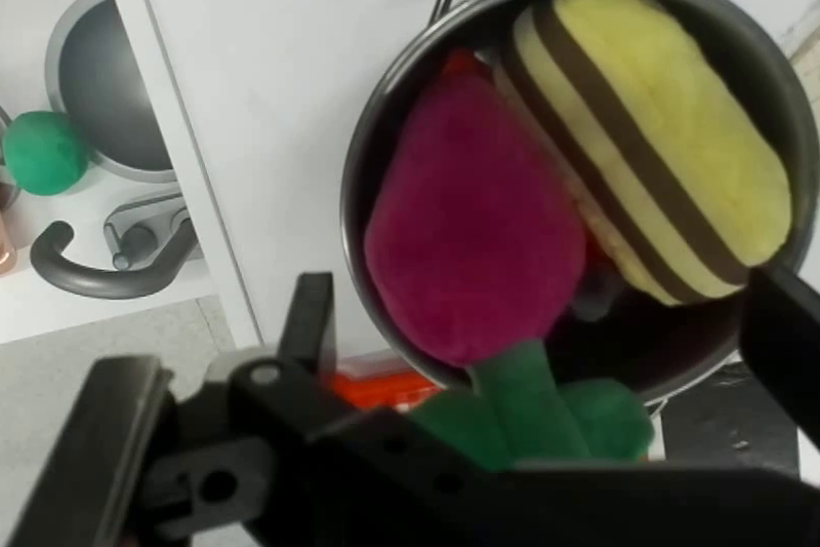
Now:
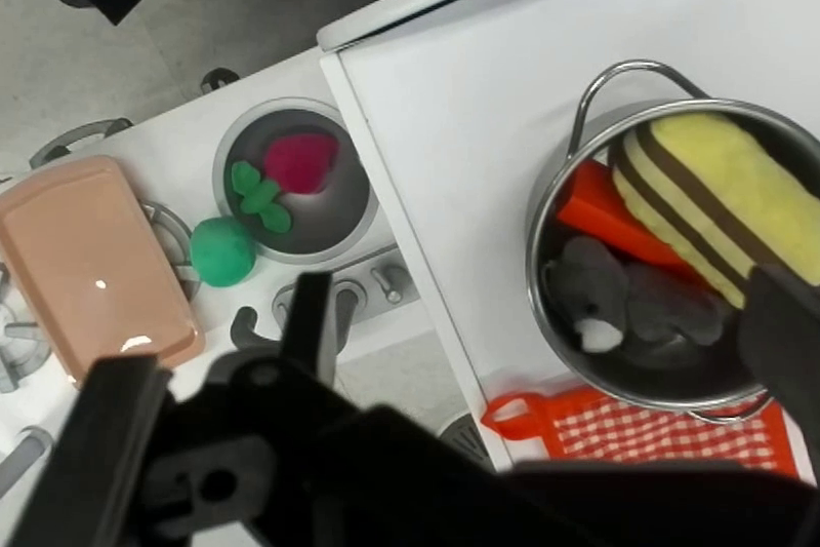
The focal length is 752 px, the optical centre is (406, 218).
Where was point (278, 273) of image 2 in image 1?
[116, 188]
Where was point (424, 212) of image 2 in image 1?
[210, 109]
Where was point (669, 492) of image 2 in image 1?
on the gripper
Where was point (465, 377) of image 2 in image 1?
[248, 342]
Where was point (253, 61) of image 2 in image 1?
out of view
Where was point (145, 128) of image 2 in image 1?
out of view
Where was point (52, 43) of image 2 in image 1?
out of view
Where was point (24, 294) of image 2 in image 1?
out of view
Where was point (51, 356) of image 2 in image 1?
out of view
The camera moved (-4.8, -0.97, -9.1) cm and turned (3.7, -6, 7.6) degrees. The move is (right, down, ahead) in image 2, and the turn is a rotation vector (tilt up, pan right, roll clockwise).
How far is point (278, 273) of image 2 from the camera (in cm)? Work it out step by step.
Match in image 1: (116, 188)
Lens distortion: small
Without the rotation = (116, 188) rotated by (-3.7, 6, -7.6) degrees = (205, 269)
Disparity in x = 205 - 278 = -73 px
Pixels from centre = 205 - 406 = -201 px
Depth = (focal length * move right - pixels from centre * move ahead) / disparity = (752 * (-4.8) - (-201) * (-9.1)) / (-73) = (-3609.6 - 1829.1) / (-73) = -5438.7 / (-73) = 74.5 cm
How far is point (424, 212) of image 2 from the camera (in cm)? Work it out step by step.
Match in image 1: (210, 109)
Lens distortion: small
Without the rotation = (210, 109) rotated by (-3.7, 6, -7.6) degrees = (284, 181)
Disparity in x = 284 - 424 = -140 px
Pixels from centre = 284 - 406 = -122 px
Depth = (focal length * move right - pixels from centre * move ahead) / disparity = (752 * (-4.8) - (-122) * (-9.1)) / (-140) = (-3609.6 - 1110.2) / (-140) = -4719.8 / (-140) = 33.7 cm
